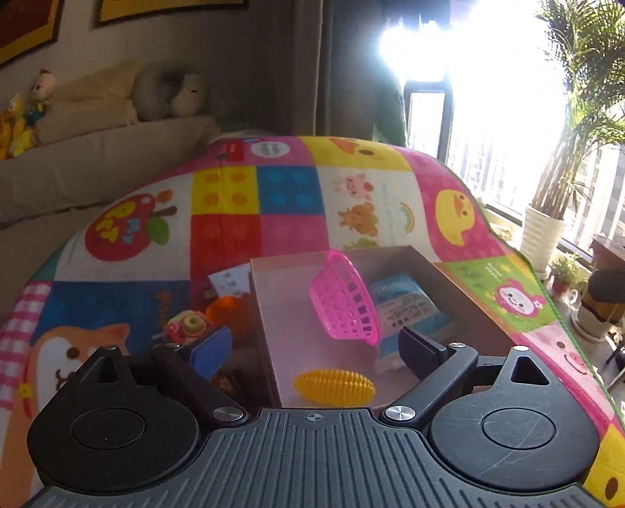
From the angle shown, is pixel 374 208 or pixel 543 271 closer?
pixel 374 208

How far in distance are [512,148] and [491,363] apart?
7.626 ft

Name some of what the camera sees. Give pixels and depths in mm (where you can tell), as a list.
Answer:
- colourful play mat [292,203]: 435 mm
- blue packet [406,309]: 270 mm
- pink plastic net basket [344,299]
- pink cardboard box [269,309]
- yellow ridged toy [334,387]: 199 mm

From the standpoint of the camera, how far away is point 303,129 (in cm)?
75.0

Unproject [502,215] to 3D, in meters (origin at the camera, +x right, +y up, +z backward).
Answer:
(1.504, 0.338, -1.958)

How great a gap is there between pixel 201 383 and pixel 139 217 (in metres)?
0.36

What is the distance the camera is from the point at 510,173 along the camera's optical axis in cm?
177.6

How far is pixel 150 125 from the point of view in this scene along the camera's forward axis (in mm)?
872

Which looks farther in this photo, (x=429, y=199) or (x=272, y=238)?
(x=429, y=199)

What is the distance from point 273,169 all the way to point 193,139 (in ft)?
2.15

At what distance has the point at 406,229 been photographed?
0.49 m

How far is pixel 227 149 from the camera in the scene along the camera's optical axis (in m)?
0.50

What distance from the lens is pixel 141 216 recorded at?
14.00 inches

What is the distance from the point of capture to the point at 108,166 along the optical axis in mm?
831

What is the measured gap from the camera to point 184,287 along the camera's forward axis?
332mm

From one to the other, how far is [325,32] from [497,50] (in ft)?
6.29

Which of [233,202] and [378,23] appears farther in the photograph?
[378,23]

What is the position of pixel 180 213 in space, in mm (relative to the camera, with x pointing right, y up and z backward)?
(-185, 62, -373)
